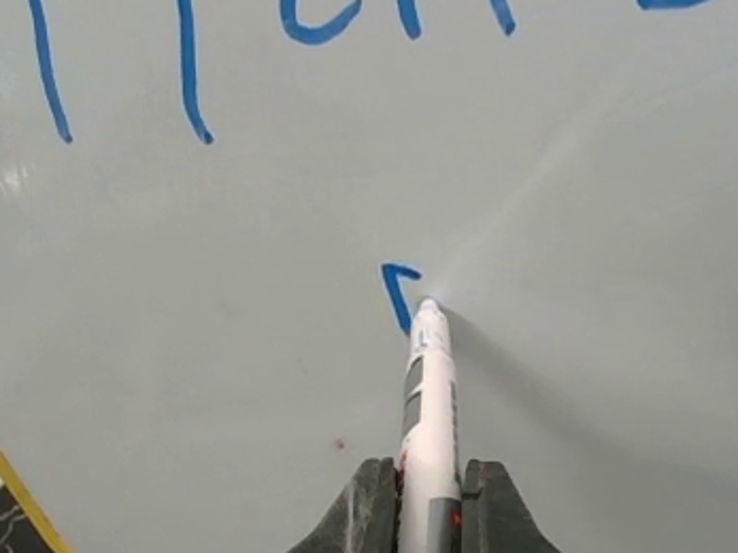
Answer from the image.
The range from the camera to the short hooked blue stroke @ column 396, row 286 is 20.2 cm.
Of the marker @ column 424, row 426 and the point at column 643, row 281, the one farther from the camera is the point at column 643, row 281.
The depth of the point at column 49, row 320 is 24.9 cm.
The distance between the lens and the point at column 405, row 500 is 12.4 cm.
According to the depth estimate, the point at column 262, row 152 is 19.6 cm from the camera.
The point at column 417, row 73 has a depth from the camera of 17.4 cm.
